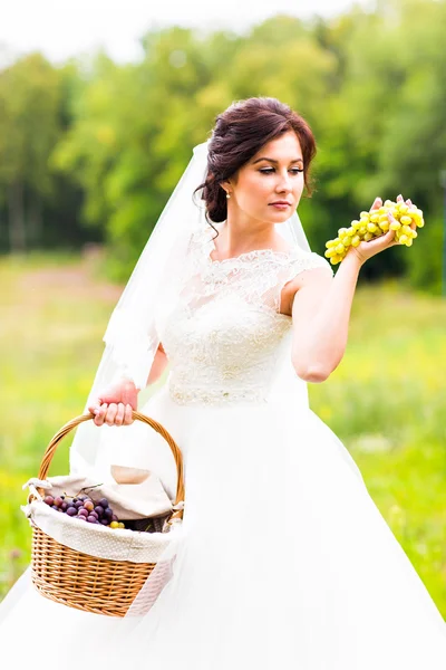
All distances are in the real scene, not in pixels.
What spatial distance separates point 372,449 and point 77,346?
21.5 feet

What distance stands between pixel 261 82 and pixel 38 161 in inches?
114

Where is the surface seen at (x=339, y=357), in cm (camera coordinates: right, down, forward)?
(26, 5, 410)

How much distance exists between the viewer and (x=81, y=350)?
17.7 meters

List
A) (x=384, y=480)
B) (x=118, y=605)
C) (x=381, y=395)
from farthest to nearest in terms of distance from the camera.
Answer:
1. (x=381, y=395)
2. (x=384, y=480)
3. (x=118, y=605)

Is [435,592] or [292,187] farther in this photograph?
[435,592]

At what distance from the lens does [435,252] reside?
16.8 metres

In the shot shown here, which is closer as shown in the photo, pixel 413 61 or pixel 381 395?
pixel 381 395

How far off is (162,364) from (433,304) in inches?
460

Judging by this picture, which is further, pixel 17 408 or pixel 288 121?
pixel 17 408

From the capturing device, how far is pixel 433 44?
16.7 meters

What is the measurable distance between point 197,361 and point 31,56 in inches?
557

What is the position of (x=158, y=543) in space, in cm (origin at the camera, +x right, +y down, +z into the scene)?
(-15, 49, 427)

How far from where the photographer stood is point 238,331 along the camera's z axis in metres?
4.72

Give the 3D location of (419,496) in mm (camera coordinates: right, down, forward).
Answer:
(1067, 873, 9909)

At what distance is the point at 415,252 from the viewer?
17.0 meters

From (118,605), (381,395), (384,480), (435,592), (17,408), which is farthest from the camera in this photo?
(17,408)

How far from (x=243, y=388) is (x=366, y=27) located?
1280 cm

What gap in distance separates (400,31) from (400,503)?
323 inches

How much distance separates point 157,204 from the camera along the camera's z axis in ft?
59.4

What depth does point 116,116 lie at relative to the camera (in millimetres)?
18856

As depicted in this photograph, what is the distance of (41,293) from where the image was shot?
18.7 meters

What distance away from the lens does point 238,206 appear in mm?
5054
